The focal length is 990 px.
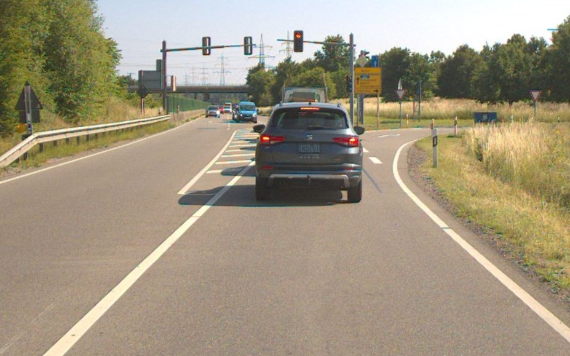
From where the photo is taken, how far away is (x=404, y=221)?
13.8 m

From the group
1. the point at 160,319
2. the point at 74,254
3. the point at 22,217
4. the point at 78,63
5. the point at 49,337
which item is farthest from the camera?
the point at 78,63

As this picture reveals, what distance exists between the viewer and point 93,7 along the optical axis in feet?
164

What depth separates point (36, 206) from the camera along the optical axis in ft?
50.3

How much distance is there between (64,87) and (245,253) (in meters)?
38.8

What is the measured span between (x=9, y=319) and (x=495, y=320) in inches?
138

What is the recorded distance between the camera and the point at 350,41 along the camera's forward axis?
67332 millimetres

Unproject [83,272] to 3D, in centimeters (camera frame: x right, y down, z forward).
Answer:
(-184, 82, 926)

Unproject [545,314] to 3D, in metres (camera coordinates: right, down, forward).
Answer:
(1.96, 0.98, 7.48)

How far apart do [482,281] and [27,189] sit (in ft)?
37.3

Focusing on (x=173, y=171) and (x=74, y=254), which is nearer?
(x=74, y=254)

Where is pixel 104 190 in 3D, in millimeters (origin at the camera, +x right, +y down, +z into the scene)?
(-3235, 213, 18034)

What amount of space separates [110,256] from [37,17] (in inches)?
1360

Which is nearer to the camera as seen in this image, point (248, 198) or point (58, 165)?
point (248, 198)

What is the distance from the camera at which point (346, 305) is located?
7742mm

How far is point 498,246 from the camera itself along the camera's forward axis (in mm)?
11581

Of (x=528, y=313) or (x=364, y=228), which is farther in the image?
(x=364, y=228)

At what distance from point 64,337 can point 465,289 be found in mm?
3575

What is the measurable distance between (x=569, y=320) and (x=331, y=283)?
2.19 m

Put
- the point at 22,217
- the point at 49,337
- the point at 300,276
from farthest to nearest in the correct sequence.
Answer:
the point at 22,217 > the point at 300,276 > the point at 49,337

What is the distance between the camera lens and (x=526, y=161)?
72.6 ft

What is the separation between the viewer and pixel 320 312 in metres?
7.55

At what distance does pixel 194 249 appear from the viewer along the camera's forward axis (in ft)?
35.3
